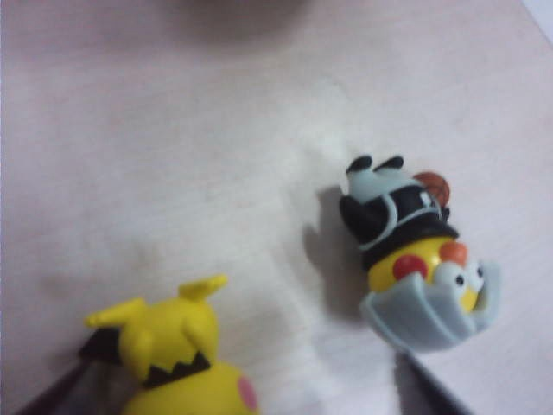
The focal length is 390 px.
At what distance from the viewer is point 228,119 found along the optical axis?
13.1cm

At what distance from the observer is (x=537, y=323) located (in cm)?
15.1

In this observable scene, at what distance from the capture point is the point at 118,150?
118 mm

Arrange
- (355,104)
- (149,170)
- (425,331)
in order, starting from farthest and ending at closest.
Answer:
(355,104) > (149,170) > (425,331)

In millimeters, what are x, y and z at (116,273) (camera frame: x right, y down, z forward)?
(-47, 18, 111)

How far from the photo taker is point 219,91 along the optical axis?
0.133 metres

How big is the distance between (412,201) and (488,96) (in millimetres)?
87

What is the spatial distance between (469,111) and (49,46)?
0.155 metres

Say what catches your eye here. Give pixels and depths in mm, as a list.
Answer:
- yellow-and-black doll [177,358]: 86 mm
- pale blue doll [415,260]: 105 mm

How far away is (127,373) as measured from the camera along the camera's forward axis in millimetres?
104

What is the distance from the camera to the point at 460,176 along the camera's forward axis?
155 millimetres

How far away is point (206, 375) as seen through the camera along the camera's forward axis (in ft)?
0.287

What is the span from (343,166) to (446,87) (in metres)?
0.062

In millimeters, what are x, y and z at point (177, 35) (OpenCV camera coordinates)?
(-36, -58, 132)

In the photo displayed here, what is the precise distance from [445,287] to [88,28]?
0.426 feet

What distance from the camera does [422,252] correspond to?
0.106 metres

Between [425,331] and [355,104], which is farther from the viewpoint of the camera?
[355,104]

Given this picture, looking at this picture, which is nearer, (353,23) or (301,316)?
(301,316)
